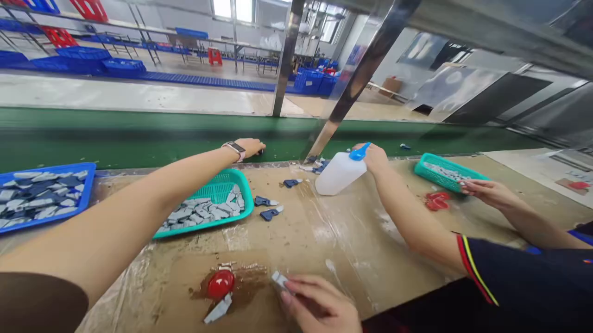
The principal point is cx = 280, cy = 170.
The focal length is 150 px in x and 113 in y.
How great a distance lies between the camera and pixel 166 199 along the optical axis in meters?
0.19

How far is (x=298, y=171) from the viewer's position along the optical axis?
1.466 feet

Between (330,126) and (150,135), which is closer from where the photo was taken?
(330,126)

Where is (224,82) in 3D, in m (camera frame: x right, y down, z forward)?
(-1.191, -2.485, 3.166)

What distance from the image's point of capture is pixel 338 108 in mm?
299

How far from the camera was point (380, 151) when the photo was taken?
41.7cm

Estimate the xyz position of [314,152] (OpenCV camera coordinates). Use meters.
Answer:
(0.116, -0.078, 0.498)

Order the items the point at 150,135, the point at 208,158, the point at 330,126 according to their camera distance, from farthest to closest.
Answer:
1. the point at 150,135
2. the point at 330,126
3. the point at 208,158

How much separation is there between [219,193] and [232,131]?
419 mm

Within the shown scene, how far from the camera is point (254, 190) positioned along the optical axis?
1.234 ft

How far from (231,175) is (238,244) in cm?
19.0

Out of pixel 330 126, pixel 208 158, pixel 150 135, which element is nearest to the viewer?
pixel 208 158

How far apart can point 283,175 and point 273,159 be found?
3.69 inches

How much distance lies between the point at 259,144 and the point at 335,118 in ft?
0.72

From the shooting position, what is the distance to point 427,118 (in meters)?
1.19

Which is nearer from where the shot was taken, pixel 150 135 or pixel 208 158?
pixel 208 158

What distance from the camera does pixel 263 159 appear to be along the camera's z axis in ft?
1.55

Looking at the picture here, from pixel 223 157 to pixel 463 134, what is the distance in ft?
8.08

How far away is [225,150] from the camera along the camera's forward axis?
1.034ft

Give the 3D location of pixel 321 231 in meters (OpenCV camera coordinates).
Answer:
(0.091, 0.179, 0.323)

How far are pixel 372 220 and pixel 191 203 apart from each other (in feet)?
1.40

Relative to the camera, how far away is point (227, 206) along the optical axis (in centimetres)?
30.8
